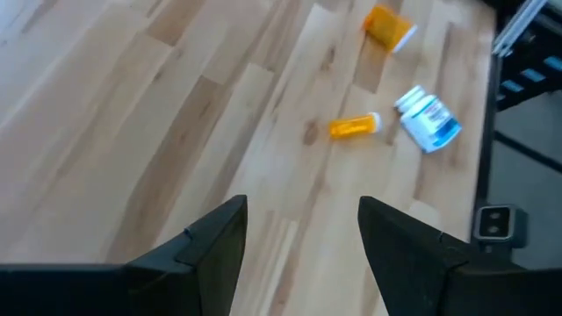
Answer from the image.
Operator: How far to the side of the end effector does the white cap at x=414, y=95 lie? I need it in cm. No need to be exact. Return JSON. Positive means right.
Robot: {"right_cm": 16}
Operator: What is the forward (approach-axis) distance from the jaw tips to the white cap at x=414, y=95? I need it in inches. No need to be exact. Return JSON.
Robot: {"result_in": 11}
